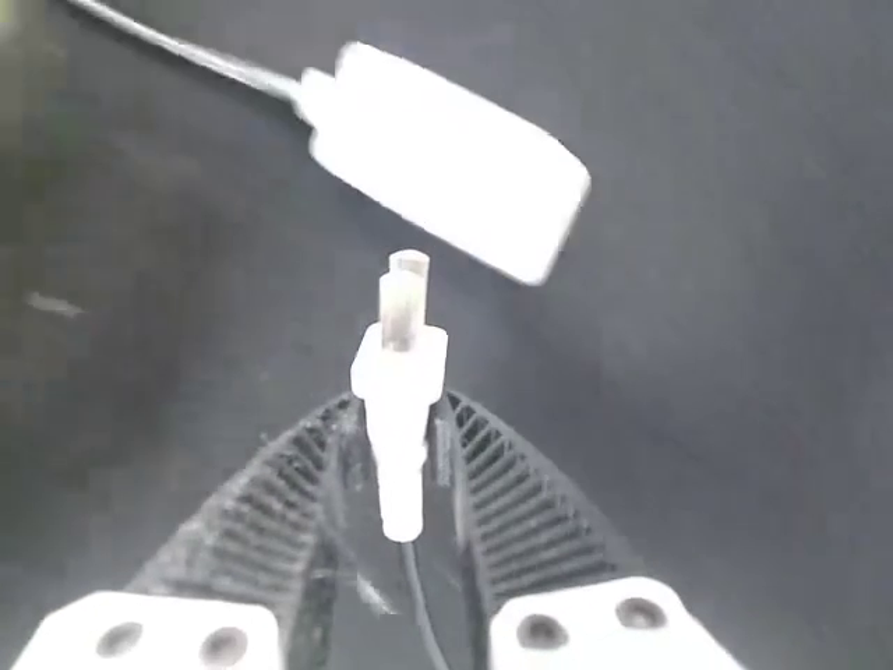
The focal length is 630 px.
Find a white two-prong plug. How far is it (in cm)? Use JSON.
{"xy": [398, 366], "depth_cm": 12.1}
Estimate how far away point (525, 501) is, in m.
0.097
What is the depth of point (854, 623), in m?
0.176
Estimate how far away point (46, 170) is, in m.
0.155
